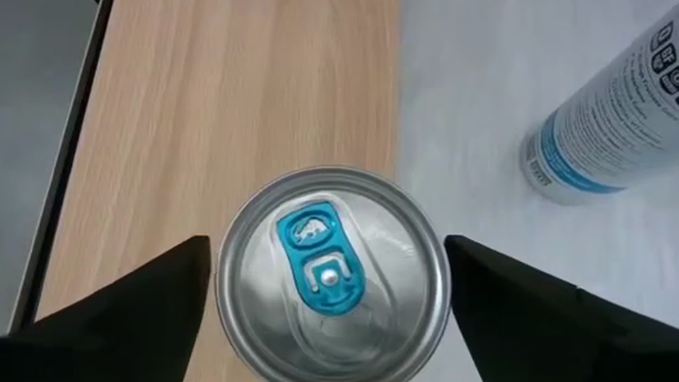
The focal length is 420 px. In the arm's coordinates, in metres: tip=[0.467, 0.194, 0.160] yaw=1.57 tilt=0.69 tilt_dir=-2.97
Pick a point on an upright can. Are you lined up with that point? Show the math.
Upright can: pixel (333, 285)
Where the gripper would land if it went straight down: (322, 252)
Error right in the image ≈ 0.003 m
Error up in the image ≈ -0.010 m
Image right, in the arm's axes = (cos(yaw), sin(yaw)) = (cos(1.57), sin(1.57)) = (0.001, 1.000)
Image up, in the arm's axes = (-sin(yaw), cos(yaw)) = (-1.000, 0.001)
Move = error right × image right + error up × image up = 0.003 × (0.001, 1.000) + (-0.010) × (-1.000, 0.001) = (0.010, 0.003) m
Goal = tip + move = (0.467, 0.194) + (0.010, 0.003) = (0.477, 0.197) m
Length of the move = √(0.010² + 0.003²) = 0.010 m
Lined up (within 0.02 m)? 0.010 < 0.02, so yes
